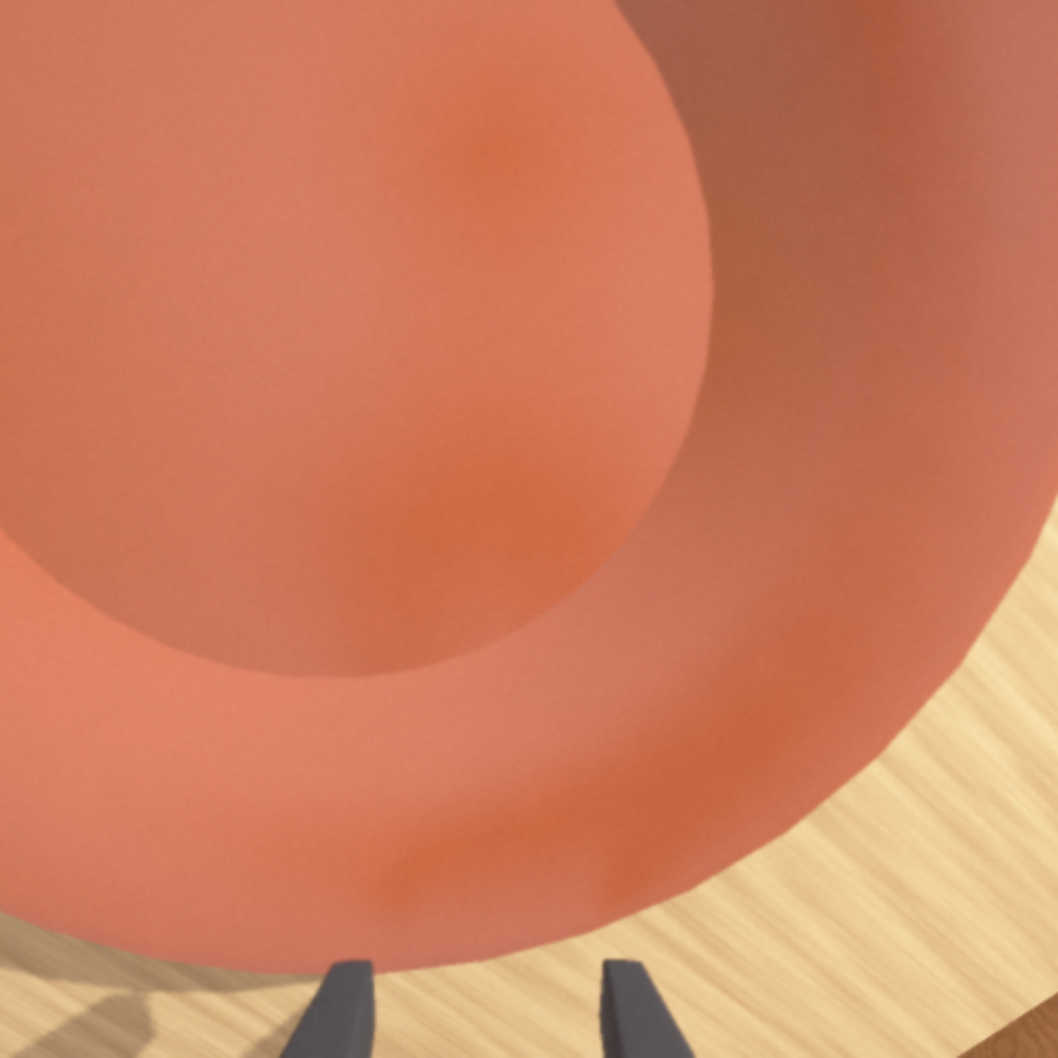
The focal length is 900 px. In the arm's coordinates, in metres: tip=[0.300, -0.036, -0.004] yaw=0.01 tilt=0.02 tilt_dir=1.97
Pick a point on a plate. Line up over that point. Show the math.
Plate: pixel (417, 437)
Going straight down, the gripper lands at: (488, 908)
Error right in the picture ≈ -0.008 m
Error up in the picture ≈ 0.057 m
Picture right, in the arm's axes = (cos(yaw), sin(yaw)) = (cos(0.01), sin(0.01)) = (1.000, 0.010)
Picture up, in the arm's axes = (-sin(yaw), cos(yaw)) = (-0.010, 1.000)
Move = error right × picture right + error up × picture up = -0.008 × (1.000, 0.010) + 0.057 × (-0.010, 1.000) = (-0.009, 0.057) m
Goal = tip + move = (0.300, -0.036) + (-0.009, 0.057) = (0.291, 0.021) m
Distance to move = √((-0.009)² + 0.057²) = 0.058 m
Lined up already (within 0.02 m)? 0.058 ≥ 0.02, so no
